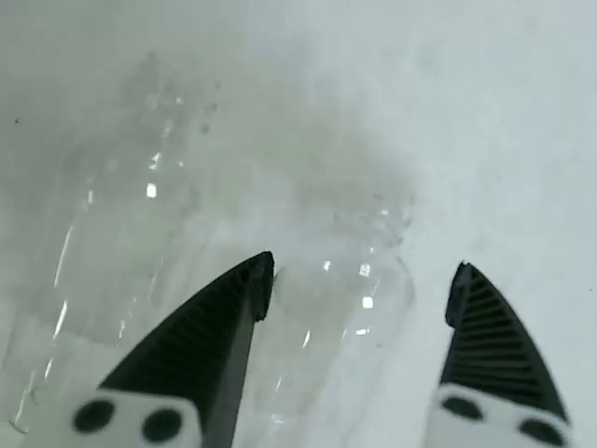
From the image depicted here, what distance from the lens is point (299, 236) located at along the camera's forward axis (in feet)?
0.459

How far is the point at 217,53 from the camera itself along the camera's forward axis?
4.70 inches

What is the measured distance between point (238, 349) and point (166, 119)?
71 mm

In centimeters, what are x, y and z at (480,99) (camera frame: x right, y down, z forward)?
(5.2, -3.7, 12.5)

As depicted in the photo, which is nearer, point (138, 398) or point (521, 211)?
point (138, 398)

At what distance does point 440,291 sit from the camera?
5.84 inches

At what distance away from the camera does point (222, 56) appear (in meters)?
0.120

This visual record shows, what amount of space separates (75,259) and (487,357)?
5.06 inches

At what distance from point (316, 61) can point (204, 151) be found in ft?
0.141

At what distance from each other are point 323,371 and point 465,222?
7.6 centimetres

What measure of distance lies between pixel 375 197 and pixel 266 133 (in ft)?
0.132

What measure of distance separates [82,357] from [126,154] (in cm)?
8.1

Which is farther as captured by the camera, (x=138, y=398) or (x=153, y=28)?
(x=153, y=28)

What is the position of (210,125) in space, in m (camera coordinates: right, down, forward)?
(-0.029, -0.030, 0.127)

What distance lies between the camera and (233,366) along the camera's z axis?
0.099m

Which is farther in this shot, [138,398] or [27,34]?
[27,34]

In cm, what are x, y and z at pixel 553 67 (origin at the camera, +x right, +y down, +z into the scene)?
(7.2, -4.6, 12.3)

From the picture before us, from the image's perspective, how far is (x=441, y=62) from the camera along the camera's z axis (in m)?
0.121

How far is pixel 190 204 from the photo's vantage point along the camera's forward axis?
13.5 centimetres

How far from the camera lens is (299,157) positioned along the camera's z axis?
0.130 m

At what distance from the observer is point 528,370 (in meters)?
0.086
